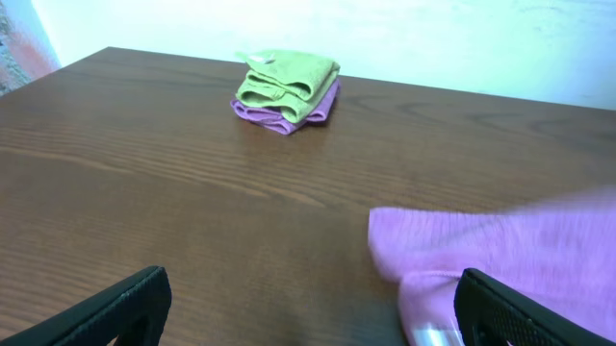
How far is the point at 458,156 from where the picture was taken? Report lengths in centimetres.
41.4

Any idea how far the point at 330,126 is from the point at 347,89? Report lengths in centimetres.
13.1

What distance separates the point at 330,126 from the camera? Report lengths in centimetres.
45.6

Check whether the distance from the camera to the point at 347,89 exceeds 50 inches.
Nope

